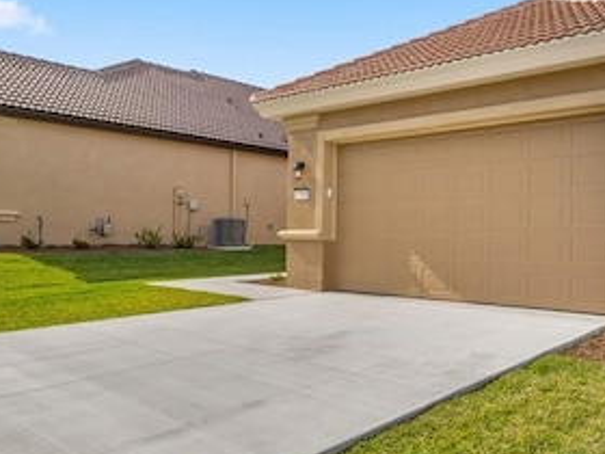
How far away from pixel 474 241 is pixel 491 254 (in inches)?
13.5

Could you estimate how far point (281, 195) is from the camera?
69.3 feet

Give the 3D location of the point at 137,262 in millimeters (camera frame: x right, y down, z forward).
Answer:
(-3700, 855, 14846)

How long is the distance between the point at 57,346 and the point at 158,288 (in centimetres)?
443

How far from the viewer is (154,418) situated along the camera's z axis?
422cm

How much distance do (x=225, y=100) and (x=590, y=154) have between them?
18.5m

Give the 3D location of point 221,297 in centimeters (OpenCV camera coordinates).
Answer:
(-117, 116, 974)

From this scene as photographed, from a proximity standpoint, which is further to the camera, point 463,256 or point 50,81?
point 50,81

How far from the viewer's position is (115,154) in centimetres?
1799

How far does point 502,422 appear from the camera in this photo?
359 centimetres

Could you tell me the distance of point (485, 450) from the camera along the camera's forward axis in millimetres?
3241

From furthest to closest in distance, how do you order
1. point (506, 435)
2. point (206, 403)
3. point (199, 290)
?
point (199, 290) > point (206, 403) > point (506, 435)

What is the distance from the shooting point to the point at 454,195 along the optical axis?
807 centimetres

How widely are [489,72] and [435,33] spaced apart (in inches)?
135

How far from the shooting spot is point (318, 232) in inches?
396

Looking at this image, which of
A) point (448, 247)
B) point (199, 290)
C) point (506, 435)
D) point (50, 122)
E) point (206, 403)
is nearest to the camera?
point (506, 435)

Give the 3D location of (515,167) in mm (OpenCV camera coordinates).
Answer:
(3043, -854, 7236)

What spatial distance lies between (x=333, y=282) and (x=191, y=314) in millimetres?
2792

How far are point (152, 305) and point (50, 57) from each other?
1416cm

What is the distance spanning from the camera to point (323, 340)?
615 centimetres

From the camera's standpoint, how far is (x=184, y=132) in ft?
61.5

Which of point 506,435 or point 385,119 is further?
point 385,119

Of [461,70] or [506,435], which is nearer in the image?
[506,435]
